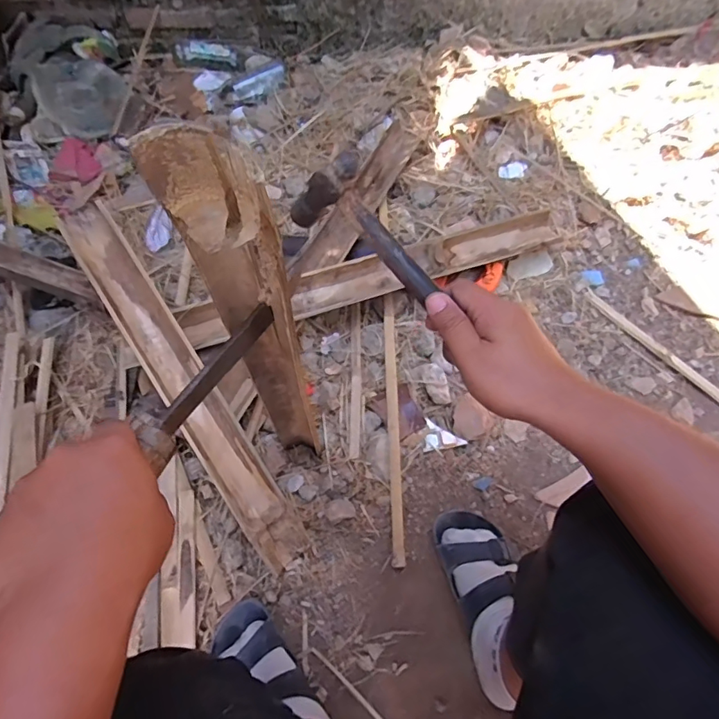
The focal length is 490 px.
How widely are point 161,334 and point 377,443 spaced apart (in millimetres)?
384

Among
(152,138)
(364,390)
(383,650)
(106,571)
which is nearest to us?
(106,571)

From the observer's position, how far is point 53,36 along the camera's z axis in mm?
1166

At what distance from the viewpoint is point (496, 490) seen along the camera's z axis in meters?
0.79

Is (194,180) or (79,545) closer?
(79,545)

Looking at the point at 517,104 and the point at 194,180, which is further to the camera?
the point at 517,104

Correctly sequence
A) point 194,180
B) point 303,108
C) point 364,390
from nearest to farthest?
point 194,180
point 364,390
point 303,108

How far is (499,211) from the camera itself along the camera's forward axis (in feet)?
3.29

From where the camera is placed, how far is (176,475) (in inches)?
30.83

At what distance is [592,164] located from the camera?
105.9 centimetres

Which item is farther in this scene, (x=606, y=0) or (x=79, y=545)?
(x=606, y=0)

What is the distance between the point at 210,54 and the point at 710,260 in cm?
125.3

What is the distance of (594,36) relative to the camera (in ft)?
4.37

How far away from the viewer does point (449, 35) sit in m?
1.25

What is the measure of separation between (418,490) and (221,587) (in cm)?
33.2

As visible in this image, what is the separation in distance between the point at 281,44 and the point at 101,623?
4.562 ft

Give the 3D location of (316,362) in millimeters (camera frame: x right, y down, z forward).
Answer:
(-78, 5, 882)

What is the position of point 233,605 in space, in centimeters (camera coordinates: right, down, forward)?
(-18.4, 36.1, 72.2)

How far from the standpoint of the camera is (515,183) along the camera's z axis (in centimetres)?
103.3

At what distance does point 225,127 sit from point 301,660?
1118 mm

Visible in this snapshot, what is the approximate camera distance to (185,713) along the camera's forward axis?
0.33m

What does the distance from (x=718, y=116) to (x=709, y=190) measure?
0.25m

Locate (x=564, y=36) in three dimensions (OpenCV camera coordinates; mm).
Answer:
(550, -865, 1318)
